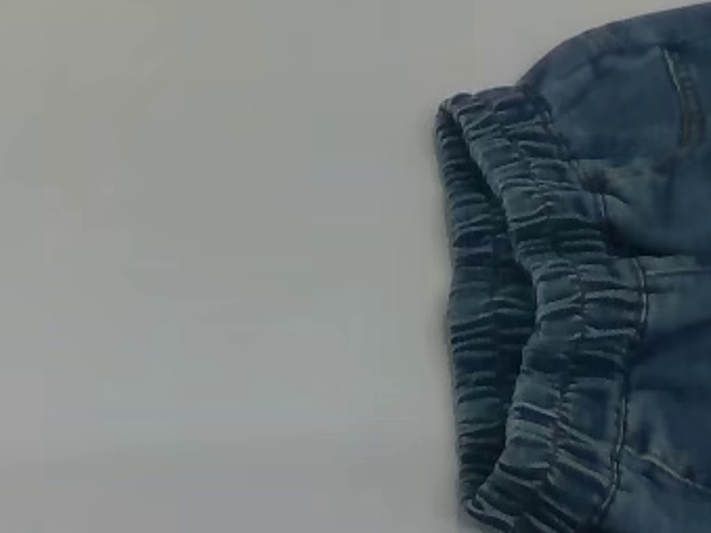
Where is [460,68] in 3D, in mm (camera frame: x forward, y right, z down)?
(651, 52, -98)

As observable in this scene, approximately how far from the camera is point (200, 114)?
62.6cm

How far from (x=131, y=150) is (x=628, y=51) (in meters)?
0.245

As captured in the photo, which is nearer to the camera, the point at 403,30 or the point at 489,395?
the point at 489,395

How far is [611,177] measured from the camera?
1.897 feet

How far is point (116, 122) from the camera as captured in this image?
24.42 inches

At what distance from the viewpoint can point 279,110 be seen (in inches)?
24.76

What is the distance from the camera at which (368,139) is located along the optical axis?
616 mm

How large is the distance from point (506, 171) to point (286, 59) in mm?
137

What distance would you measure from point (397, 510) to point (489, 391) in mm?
64

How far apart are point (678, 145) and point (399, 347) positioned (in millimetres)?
166

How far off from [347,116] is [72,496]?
23.7cm

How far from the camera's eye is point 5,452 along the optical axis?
19.64 inches

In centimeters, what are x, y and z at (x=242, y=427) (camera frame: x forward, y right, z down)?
(50.9, -4.5, 6.4)

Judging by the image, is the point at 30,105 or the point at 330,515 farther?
the point at 30,105

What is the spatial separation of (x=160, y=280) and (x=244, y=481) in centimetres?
10.9

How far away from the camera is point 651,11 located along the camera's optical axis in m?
0.682

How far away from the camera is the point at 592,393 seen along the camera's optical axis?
19.74 inches

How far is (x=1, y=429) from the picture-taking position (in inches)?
19.90

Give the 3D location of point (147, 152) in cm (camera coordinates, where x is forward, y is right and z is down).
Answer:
(60.8, -9.8, -5.4)
